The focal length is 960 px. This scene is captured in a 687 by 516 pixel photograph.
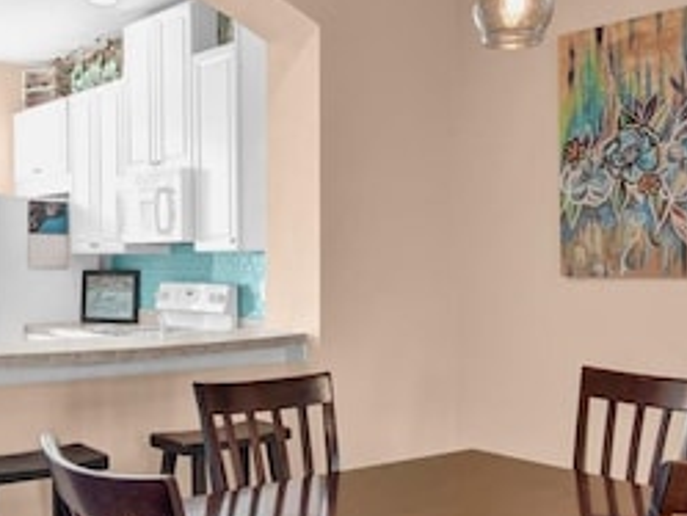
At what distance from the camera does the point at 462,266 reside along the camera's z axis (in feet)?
13.1

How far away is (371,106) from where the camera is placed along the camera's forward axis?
375 cm

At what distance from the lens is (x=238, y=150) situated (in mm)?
4156

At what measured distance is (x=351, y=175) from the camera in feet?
12.1

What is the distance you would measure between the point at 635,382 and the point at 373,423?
1.41m

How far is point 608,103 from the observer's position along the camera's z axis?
348 centimetres

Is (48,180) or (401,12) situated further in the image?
(48,180)

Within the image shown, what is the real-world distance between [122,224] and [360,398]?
196 cm

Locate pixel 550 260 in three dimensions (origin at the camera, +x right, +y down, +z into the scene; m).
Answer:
(0.76, 0.01, 3.69)

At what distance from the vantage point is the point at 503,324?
152 inches

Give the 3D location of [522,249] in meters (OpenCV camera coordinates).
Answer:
(0.67, -0.03, 3.79)

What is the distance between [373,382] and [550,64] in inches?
53.6

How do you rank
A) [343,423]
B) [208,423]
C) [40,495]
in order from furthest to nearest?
[343,423], [40,495], [208,423]

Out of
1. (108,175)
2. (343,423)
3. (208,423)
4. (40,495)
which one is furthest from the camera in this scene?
(108,175)

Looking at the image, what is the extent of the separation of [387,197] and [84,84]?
288 cm

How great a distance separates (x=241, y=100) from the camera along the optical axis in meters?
4.14

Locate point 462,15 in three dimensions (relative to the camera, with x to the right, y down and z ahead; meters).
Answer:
(0.47, -0.99, 4.01)

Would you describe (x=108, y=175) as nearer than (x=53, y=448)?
No

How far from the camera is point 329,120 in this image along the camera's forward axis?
3616mm

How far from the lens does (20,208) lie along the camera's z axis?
18.5ft

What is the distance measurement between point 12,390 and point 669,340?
215 centimetres

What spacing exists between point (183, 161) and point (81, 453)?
1945mm

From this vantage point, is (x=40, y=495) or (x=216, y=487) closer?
(x=216, y=487)
